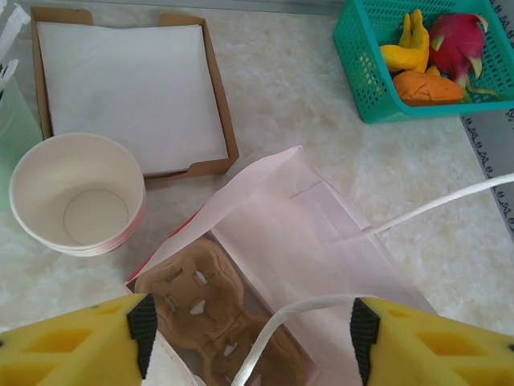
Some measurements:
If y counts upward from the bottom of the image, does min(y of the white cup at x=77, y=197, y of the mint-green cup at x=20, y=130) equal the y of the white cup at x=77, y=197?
Yes.
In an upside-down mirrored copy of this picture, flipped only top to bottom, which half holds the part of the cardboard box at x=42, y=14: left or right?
Left.
